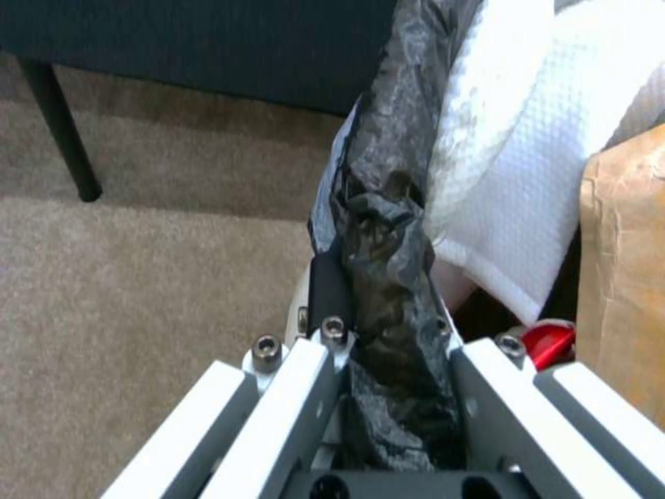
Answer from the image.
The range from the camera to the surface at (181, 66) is 0.321 metres.
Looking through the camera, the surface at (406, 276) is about 0.096 metres away.
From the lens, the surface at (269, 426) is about 0.067 metres away.
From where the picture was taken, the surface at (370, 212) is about 0.102 metres away.
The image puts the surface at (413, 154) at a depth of 0.108 metres.
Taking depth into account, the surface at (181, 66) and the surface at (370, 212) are 0.296 metres apart.
